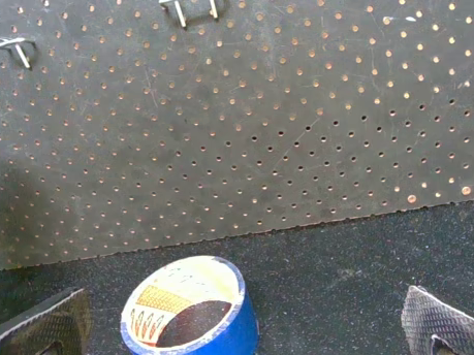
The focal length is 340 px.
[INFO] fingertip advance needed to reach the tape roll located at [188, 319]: 0.127 m.
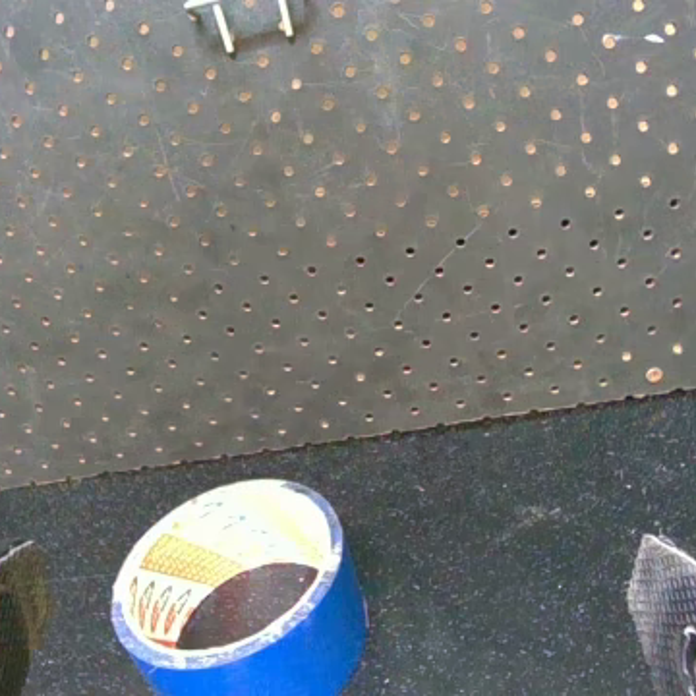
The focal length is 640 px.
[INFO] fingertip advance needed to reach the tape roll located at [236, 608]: 0.123 m.
